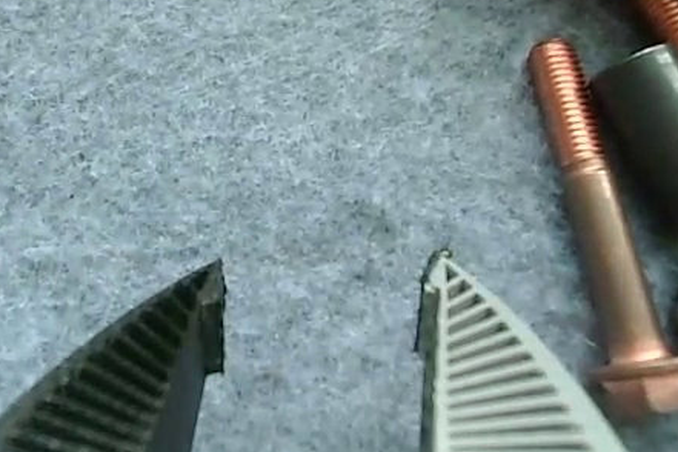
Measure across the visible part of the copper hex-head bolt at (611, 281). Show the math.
Real size ≈ 6.3 cm
Opposite edges: (538, 101), (665, 411)
Apparent size = √((665 − 538)² + (411 − 101)²) = 335 px
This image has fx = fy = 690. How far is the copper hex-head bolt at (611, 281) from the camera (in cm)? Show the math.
Distance from the camera = focal length × real size / apparent size = 690 × 6.3 / 335 = 13.0 cm
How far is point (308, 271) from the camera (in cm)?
14.8
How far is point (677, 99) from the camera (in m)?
0.13
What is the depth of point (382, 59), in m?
0.16
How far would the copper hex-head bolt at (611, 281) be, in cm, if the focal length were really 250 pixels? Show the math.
Distance from the camera = focal length × real size / apparent size = 250 × 6.3 / 335 = 4.7 cm
